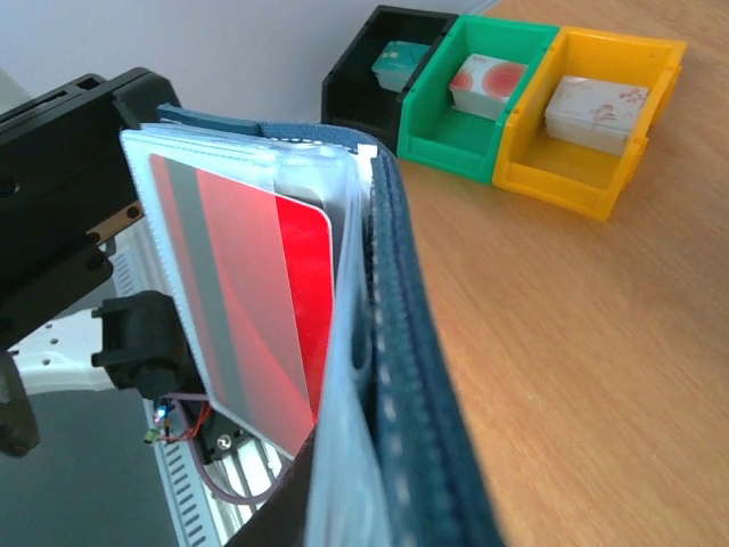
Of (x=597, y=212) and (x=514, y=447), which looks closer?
(x=514, y=447)

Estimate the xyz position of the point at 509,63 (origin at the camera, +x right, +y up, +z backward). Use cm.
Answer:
(17.5, 24.3, -52.3)

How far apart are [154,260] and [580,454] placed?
56.7 cm

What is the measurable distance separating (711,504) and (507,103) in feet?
1.267

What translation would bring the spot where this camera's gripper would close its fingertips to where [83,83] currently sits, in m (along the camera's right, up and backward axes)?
(-0.103, 0.103, -0.068)

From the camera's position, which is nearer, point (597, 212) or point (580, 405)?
point (580, 405)

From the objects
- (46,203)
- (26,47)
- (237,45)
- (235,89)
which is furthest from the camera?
(235,89)

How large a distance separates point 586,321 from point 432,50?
0.348m

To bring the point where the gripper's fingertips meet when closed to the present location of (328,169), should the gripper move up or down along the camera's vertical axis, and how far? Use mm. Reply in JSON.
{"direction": "up", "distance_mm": 51}

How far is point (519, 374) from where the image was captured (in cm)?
41.8

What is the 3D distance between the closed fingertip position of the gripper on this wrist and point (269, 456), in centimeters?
41.1

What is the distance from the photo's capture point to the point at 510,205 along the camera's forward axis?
0.494 meters

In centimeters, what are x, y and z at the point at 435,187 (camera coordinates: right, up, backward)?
(8.9, 9.9, -53.6)

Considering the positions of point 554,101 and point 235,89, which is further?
point 235,89

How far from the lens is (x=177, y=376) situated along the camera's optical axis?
1.389ft

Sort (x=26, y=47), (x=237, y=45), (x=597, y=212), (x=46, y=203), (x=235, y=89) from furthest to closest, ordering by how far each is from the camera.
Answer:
(x=235, y=89)
(x=237, y=45)
(x=26, y=47)
(x=597, y=212)
(x=46, y=203)

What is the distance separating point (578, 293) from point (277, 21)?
49.2 centimetres

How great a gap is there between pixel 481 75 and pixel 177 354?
0.454 metres

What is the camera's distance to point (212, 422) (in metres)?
0.480

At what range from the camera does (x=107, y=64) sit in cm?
52.4

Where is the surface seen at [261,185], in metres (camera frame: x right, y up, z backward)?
(-0.019, 0.016, -0.086)

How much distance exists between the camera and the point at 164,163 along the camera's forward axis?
10.4 cm

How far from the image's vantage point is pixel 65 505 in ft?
1.670

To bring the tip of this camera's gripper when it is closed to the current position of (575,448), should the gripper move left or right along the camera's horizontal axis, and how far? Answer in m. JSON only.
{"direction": "right", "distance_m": 0.182}

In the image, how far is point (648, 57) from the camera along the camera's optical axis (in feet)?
1.434

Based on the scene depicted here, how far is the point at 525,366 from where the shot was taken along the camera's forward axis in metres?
0.420

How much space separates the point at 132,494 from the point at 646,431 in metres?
0.517
